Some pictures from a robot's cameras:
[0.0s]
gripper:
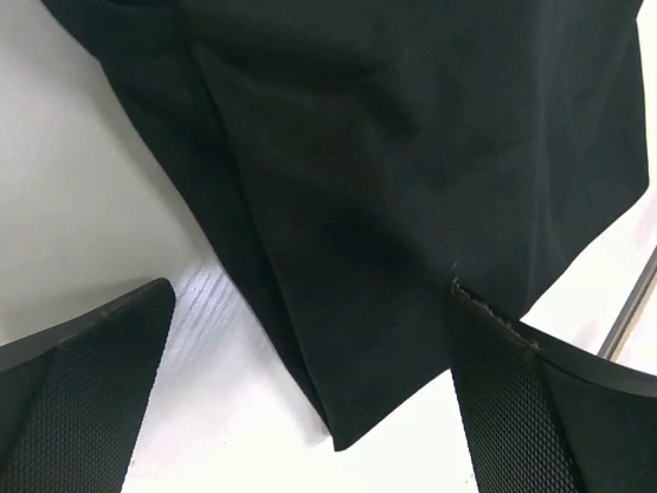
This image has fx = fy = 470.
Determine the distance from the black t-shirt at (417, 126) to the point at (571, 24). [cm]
9.9
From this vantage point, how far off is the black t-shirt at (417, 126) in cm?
16.1
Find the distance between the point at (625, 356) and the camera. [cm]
36.4
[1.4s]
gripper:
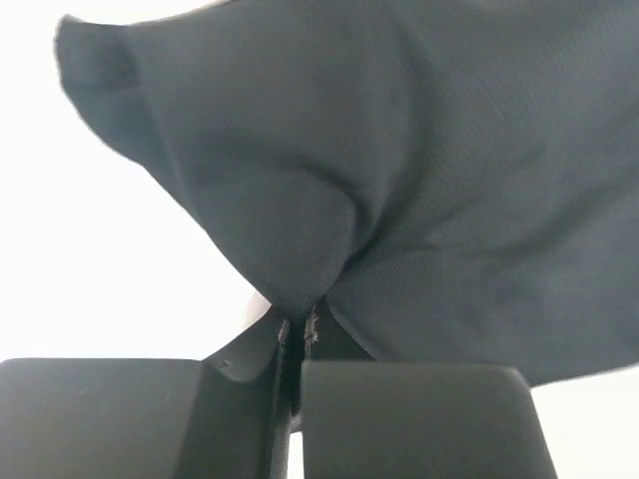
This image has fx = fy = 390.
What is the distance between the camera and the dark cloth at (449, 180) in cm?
14.0
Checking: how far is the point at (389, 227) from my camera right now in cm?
14.6
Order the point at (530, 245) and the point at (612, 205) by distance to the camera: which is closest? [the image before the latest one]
point at (530, 245)
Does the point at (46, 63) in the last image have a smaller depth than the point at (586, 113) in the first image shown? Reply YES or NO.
YES
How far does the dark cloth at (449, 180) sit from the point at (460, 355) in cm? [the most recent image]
8.7
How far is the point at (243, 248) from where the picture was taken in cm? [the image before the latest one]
15.3
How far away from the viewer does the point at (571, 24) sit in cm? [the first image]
19.8
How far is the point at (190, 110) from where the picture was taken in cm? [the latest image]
12.1
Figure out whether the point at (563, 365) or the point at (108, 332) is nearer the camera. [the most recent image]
point at (108, 332)
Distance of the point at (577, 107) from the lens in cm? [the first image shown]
22.0
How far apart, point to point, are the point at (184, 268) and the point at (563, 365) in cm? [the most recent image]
19.6
